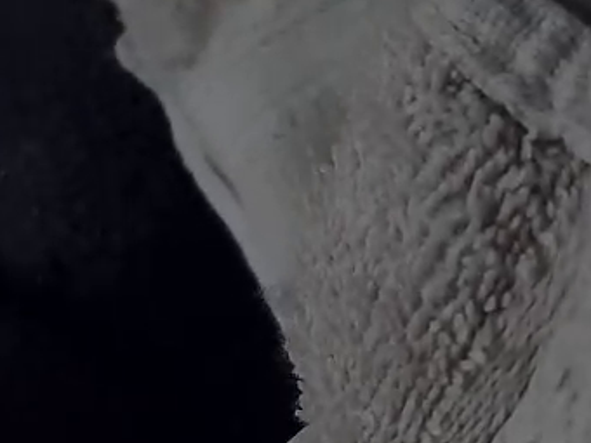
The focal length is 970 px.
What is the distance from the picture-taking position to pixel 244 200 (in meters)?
0.231

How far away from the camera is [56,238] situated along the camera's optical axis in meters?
0.326

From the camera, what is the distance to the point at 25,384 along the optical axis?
32.6cm

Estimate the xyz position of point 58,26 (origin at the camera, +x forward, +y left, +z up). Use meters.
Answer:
(0.351, 0.092, 0.075)

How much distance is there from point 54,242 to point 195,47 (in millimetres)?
112

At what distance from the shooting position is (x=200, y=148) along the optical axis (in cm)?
24.9

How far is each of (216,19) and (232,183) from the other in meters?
0.043

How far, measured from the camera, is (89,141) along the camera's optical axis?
1.057ft

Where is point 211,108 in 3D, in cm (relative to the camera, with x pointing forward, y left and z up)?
(23.9, 2.1, 2.8)

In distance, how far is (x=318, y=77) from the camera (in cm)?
22.1

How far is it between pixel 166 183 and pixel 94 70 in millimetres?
64

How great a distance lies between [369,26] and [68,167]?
14.8cm

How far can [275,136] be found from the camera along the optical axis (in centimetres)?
22.3

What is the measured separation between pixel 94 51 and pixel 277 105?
13.1 cm

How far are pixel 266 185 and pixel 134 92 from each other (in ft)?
0.343

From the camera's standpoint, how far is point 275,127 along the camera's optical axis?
22.3 centimetres

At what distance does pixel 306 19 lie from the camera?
22.7 cm

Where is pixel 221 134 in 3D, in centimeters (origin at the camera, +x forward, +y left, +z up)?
(23.5, 1.8, 2.1)
